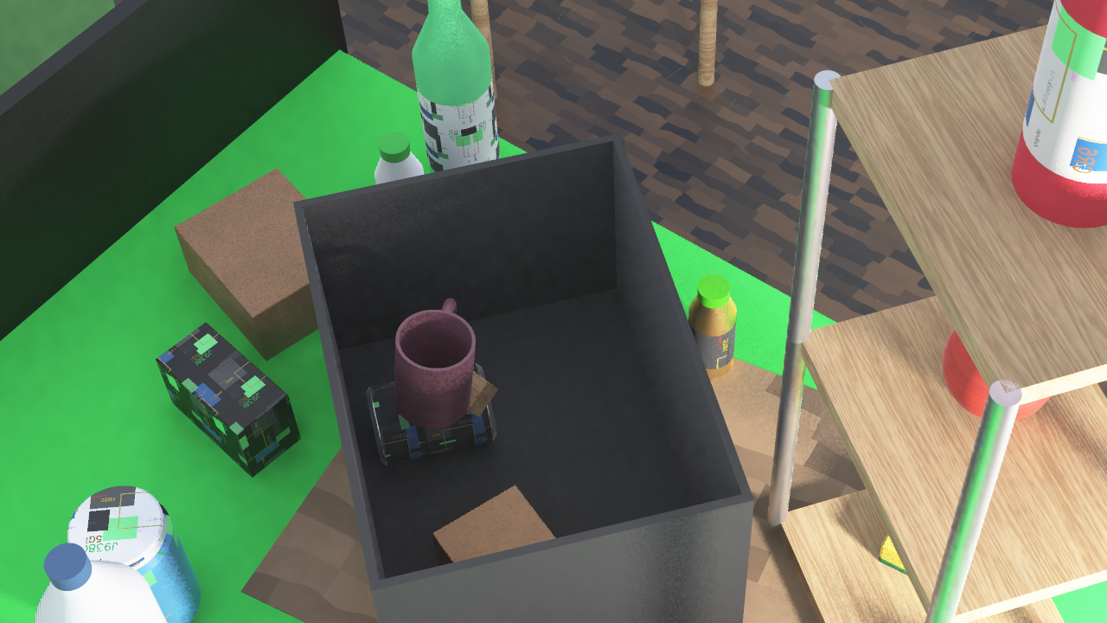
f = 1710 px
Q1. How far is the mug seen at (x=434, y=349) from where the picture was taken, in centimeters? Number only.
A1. 151

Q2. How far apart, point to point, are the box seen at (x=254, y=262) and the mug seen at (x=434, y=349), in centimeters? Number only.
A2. 26

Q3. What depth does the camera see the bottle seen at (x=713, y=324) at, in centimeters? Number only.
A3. 158

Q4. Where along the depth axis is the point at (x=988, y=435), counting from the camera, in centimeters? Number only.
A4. 97

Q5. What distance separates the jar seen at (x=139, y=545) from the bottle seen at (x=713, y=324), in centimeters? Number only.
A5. 55

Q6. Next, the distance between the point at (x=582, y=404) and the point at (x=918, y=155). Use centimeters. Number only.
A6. 64

